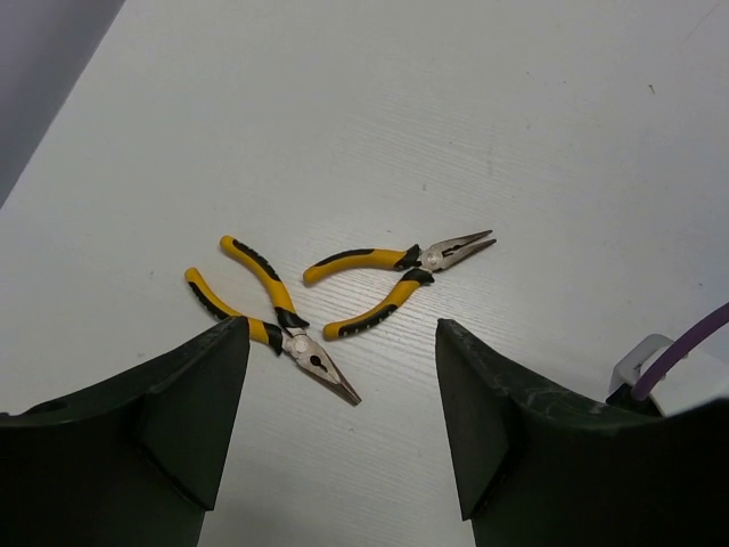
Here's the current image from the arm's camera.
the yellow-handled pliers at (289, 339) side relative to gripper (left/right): Left.
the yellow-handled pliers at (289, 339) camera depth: 13.3 inches.
